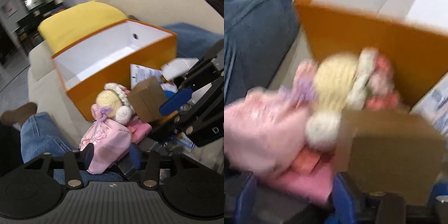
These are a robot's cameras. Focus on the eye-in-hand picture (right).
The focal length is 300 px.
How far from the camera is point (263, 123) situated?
0.224 m

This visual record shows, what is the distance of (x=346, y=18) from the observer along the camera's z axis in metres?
0.230

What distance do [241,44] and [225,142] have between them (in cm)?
13.8

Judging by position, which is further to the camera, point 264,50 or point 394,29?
point 264,50

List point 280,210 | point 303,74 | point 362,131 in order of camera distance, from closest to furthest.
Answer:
point 362,131 → point 280,210 → point 303,74

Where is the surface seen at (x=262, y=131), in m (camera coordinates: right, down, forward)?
(-0.052, 0.014, 0.215)

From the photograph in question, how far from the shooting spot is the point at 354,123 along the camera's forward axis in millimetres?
182

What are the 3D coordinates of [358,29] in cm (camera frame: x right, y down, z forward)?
(1.8, -6.3, 23.3)

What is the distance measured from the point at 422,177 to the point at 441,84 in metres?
0.070

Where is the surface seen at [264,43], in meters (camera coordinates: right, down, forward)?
(-0.082, -0.079, 0.345)

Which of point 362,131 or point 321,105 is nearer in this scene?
point 362,131

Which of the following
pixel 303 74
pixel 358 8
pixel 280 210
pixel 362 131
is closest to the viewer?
pixel 362 131

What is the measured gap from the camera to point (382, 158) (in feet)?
0.577

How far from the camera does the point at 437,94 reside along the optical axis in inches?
8.62

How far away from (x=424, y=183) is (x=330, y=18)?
0.143m

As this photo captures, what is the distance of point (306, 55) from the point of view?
1.268ft

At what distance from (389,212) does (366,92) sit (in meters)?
0.135

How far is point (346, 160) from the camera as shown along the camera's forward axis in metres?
0.179

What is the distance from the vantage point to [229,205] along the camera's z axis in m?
0.091

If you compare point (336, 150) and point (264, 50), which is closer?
point (336, 150)

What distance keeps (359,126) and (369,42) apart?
87mm

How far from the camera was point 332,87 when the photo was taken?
0.741ft

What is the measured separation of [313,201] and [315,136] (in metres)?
0.048
